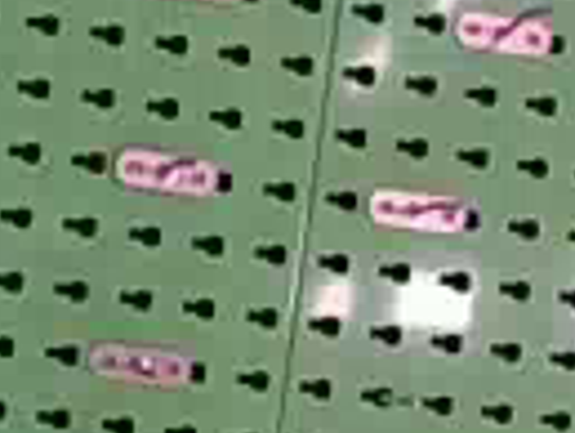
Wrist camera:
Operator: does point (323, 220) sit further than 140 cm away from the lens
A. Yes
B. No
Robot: B
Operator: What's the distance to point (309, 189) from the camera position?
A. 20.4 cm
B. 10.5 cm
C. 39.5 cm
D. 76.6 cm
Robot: D
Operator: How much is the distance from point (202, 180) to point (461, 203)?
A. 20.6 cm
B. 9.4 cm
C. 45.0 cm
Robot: A
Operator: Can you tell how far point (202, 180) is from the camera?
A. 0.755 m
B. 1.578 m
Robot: A
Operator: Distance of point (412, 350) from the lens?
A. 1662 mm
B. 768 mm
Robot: B
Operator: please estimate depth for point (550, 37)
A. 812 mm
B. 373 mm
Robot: A
